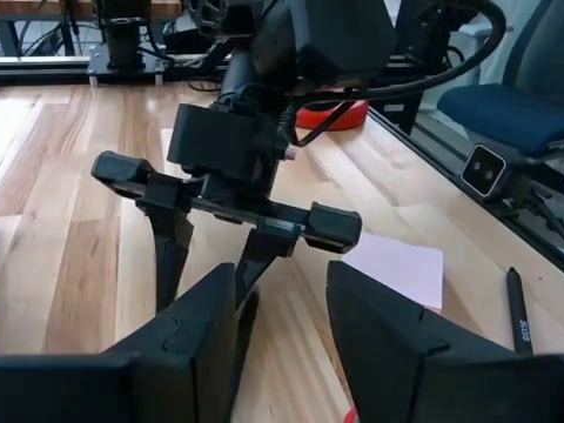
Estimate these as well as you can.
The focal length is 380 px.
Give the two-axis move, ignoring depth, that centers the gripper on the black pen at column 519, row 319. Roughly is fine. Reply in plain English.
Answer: Aligning the claw with the black pen at column 519, row 319 in the gripper frame takes 7 in right and 4 in down.
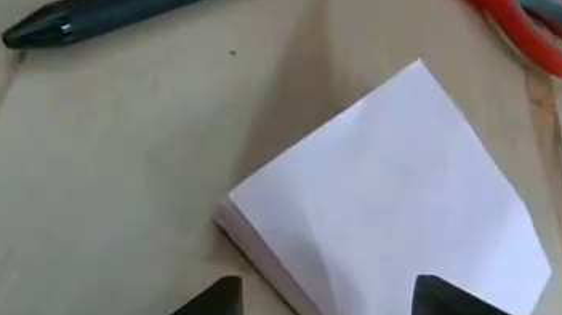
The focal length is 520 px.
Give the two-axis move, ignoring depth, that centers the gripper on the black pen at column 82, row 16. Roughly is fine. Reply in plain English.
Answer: Aligning the claw with the black pen at column 82, row 16 in the gripper frame takes 2 in left and 2 in up.
